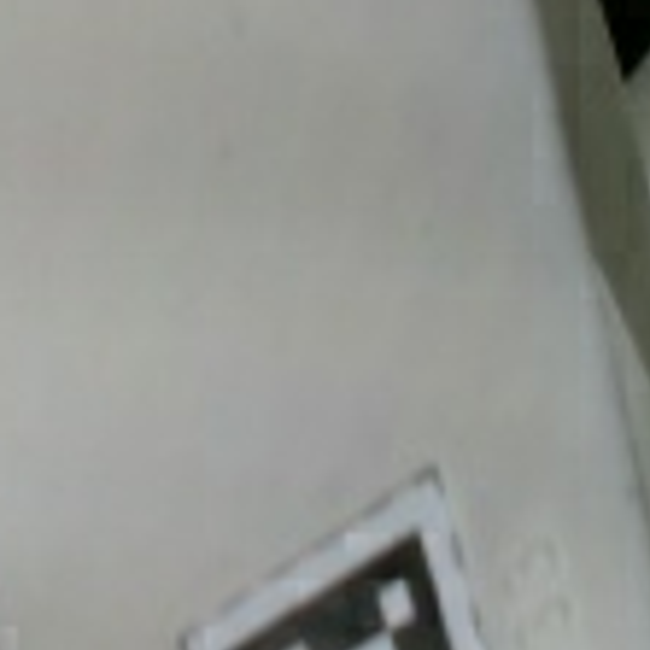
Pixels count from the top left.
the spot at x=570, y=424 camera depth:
3 inches.
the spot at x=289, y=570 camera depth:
3 inches.
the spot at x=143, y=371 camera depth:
3 inches.
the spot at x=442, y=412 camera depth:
3 inches.
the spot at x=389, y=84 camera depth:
3 inches.
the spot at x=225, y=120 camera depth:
3 inches.
